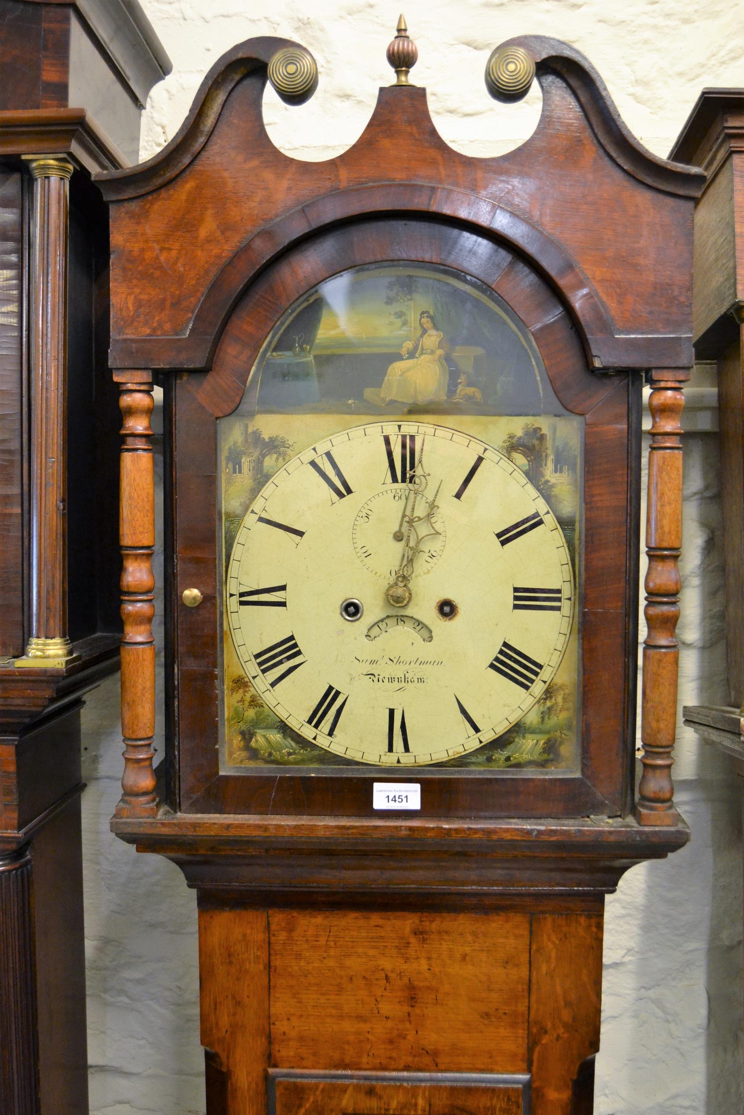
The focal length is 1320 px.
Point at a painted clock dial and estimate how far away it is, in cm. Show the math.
Position in the image: (399, 594)
Opposite edges: (229, 567), (570, 618)
Apparent span = √((570 - 229)² + (618 - 567)²) = 345 px
True span ≈ 30.8 cm
Distance from the camera = focal length · true span / apparent span = 1320 · 30.8 / 345 = 117.8 cm
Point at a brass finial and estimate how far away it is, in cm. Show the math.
Position in the image: (401, 54)
Opposite edges: (401, 16), (403, 84)
Apparent span = √((403 - 401)² + (84 - 16)²) = 68 px
True span ≈ 6.0 cm
Distance from the camera = focal length · true span / apparent span = 1320 · 6.0 / 68 = 116.5 cm
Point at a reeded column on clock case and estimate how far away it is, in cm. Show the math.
Position in the image: (48, 409)
Opposite edges: (48, 155), (48, 663)
Apparent span = 663 - 155 = 508 px
True span ≈ 47.5 cm
Distance from the camera = focal length · true span / apparent span = 1320 · 47.5 / 508 = 123.4 cm
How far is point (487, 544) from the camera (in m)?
1.172
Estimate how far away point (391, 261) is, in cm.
116.8
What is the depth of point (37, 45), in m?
1.233
